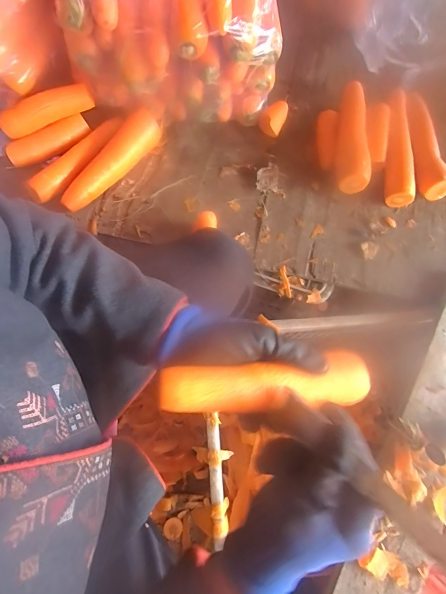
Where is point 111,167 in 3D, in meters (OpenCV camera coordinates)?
(-0.196, -0.227, 0.543)

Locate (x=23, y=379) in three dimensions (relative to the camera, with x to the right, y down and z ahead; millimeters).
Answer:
(-121, 50, 188)

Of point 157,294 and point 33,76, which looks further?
point 33,76

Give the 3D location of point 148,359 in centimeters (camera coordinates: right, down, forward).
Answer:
(-6.9, 5.7, 28.3)

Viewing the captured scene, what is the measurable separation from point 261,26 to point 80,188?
0.379 m

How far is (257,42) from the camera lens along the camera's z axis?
0.466 m

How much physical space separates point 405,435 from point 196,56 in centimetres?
63.4

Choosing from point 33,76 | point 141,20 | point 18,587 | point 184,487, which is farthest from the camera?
point 184,487

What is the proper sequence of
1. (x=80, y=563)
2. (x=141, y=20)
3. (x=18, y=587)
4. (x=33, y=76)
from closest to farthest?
1. (x=18, y=587)
2. (x=80, y=563)
3. (x=141, y=20)
4. (x=33, y=76)

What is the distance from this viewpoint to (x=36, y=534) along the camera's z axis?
18.1 cm

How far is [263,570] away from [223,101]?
0.623 meters

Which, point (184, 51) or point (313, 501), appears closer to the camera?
point (313, 501)

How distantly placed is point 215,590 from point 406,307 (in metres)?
0.467

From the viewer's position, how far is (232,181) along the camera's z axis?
574 millimetres

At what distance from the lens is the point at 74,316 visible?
0.902 ft

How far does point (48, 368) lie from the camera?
0.218m

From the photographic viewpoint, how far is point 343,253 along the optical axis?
540 millimetres

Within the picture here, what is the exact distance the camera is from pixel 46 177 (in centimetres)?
52.7

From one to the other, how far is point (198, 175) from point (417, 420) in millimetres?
542

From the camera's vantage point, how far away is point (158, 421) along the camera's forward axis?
691 mm

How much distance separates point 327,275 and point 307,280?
3.3 centimetres

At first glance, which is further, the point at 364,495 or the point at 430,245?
the point at 430,245

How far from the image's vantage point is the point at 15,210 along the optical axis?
0.859 ft
